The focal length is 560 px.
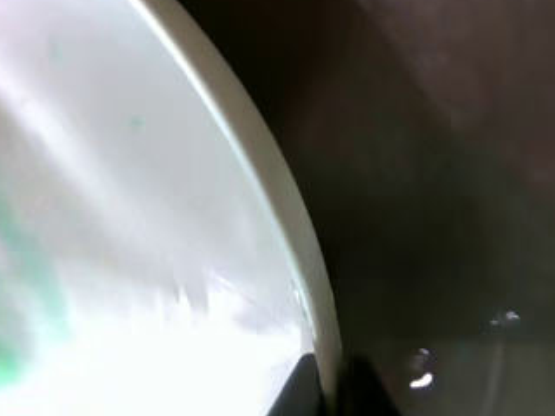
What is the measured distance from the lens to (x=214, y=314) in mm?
117

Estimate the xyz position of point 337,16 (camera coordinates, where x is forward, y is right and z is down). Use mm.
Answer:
(86, 9, -30)

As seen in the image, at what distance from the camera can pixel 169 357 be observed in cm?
12.8

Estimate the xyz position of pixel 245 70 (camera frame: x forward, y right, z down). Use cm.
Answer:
(9.8, -0.5, -2.4)

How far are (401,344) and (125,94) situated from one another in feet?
0.23

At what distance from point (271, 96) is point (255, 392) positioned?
0.197 ft

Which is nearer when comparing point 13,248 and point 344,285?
point 344,285

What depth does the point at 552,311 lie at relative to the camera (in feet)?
0.29

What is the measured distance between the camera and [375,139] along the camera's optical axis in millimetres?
91

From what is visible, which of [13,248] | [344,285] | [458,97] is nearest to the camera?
[458,97]

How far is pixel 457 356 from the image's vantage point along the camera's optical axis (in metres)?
0.10

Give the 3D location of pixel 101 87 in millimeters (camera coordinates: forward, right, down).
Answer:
(110, -33, -23)

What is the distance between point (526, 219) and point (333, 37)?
1.65 inches

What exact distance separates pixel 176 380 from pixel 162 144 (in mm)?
54

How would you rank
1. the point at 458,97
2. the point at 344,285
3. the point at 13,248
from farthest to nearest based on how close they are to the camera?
the point at 13,248, the point at 344,285, the point at 458,97

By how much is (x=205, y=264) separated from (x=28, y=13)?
0.06 metres

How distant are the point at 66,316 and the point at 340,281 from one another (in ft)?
0.23

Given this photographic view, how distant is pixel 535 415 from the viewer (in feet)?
0.32

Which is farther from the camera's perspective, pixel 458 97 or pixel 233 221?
pixel 233 221

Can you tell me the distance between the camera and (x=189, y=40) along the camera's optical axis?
97 millimetres

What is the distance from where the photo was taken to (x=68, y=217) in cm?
12.9

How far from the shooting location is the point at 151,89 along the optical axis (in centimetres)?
10.4

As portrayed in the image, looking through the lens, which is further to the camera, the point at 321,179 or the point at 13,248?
the point at 13,248
